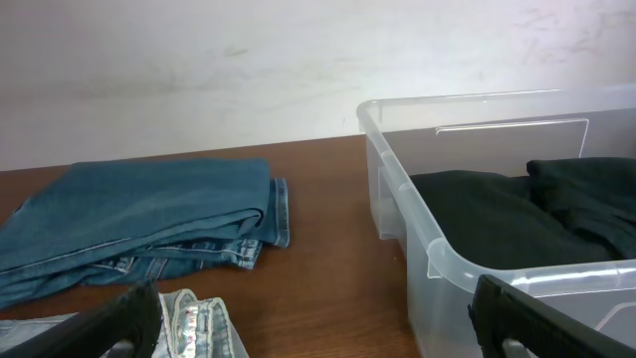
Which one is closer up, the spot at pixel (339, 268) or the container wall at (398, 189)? container wall at (398, 189)
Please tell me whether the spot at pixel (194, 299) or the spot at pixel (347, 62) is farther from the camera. spot at pixel (347, 62)
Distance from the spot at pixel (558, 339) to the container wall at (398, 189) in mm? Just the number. 146
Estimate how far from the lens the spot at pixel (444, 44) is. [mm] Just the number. 581
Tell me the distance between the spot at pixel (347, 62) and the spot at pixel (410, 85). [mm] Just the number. 130
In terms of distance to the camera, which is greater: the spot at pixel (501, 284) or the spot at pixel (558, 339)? spot at pixel (501, 284)
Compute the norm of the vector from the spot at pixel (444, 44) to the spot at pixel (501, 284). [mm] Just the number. 596
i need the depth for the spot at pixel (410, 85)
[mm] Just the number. 607
